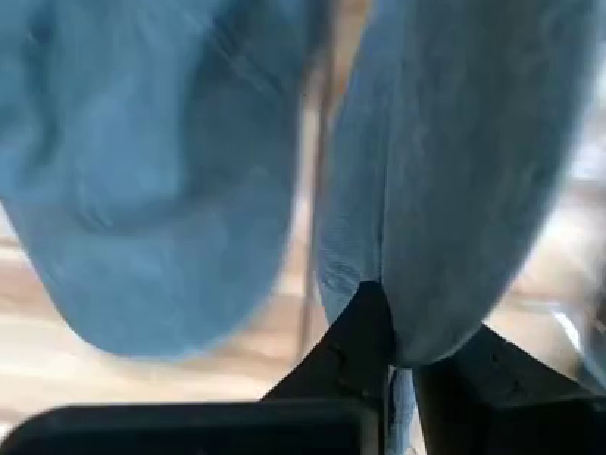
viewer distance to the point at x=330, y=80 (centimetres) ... 21.3
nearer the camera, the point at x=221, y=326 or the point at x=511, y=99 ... point at x=511, y=99
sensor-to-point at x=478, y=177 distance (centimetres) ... 7.4
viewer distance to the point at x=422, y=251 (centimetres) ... 8.4
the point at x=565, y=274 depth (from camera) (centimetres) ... 24.6
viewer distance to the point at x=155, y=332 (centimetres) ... 23.4
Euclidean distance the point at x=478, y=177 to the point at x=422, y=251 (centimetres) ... 1.8
